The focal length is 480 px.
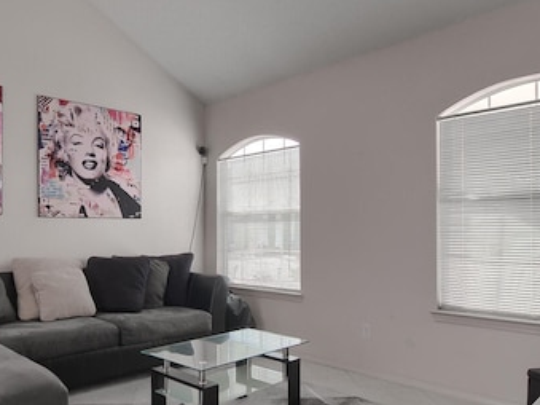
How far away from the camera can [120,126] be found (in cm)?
438

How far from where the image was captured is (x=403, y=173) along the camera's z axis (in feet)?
12.2

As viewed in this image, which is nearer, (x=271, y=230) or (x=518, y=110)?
(x=518, y=110)

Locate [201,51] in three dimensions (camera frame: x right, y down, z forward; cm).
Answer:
(-64, -136, 444)

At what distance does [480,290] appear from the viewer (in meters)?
3.42

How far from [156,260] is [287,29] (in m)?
2.21

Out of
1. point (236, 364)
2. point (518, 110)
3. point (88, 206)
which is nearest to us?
point (236, 364)

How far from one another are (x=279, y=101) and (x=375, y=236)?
158cm

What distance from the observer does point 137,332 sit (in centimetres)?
337

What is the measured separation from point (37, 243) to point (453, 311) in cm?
319

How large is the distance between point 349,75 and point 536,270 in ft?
6.36

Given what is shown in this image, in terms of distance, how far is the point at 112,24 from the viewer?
4399 mm

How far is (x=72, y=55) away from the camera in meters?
4.08

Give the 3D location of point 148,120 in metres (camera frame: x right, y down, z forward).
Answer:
(-1.19, -0.80, 4.65)

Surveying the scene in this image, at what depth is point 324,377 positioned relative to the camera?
369cm

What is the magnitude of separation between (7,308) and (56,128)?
1.57 m

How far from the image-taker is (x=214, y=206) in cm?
512

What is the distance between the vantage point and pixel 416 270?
11.8ft

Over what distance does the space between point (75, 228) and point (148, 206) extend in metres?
0.80

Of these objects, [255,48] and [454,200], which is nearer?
[454,200]

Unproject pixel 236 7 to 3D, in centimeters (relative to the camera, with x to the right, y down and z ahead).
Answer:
(-28, -149, 382)

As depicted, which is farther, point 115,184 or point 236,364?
point 115,184

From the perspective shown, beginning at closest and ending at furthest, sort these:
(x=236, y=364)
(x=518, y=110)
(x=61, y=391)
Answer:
(x=61, y=391) → (x=236, y=364) → (x=518, y=110)
